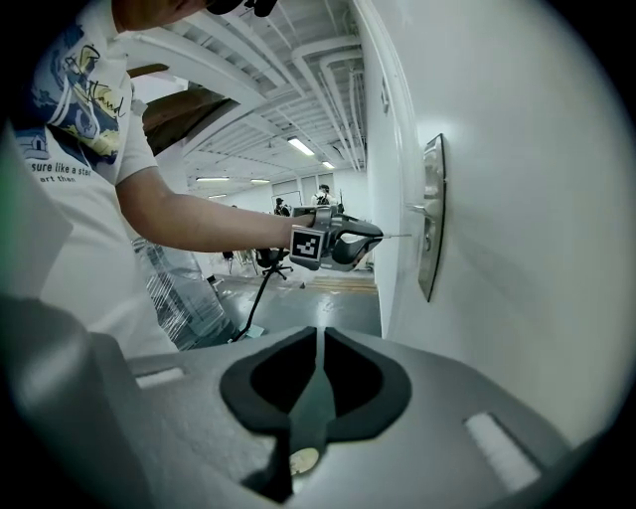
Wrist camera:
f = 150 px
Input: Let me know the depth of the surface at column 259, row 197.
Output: 447 cm
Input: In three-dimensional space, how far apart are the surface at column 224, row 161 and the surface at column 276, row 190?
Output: 179 cm
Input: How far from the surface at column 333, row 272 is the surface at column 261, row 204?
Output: 344 cm
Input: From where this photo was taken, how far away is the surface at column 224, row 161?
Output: 286 cm
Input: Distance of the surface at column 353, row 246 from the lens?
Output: 23 cm
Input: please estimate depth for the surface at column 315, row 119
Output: 206 cm
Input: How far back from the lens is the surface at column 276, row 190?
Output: 438 cm
